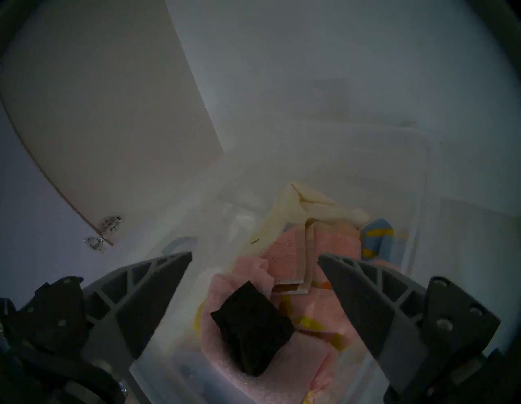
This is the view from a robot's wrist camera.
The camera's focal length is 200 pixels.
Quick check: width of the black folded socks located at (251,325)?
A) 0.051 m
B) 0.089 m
B) 0.089 m
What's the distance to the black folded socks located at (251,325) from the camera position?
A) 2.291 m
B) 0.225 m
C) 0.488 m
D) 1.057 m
B) 0.225 m
